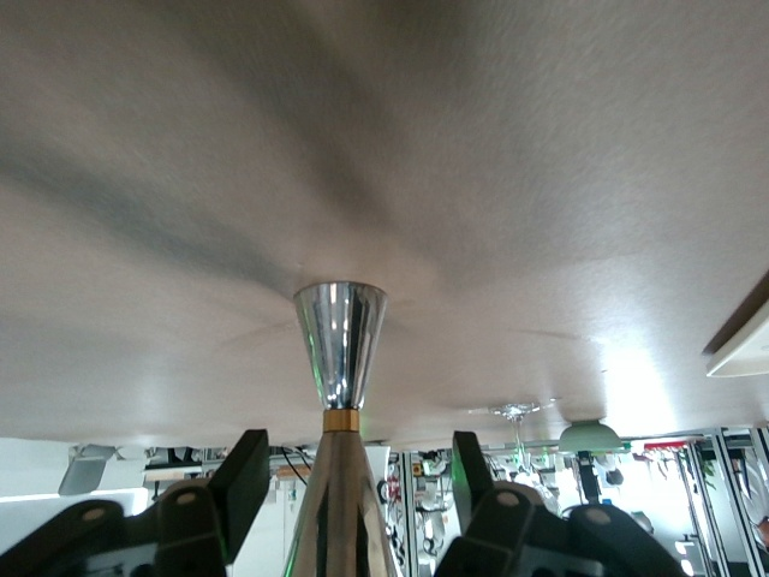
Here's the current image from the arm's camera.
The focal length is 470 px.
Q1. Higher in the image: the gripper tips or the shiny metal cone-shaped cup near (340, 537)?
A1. The gripper tips

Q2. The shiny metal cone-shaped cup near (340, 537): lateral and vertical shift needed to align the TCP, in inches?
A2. Left: 0.2 inches / down: 0.7 inches

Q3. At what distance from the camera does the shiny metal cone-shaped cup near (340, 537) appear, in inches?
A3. About 6.0 inches

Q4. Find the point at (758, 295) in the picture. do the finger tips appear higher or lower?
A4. Lower

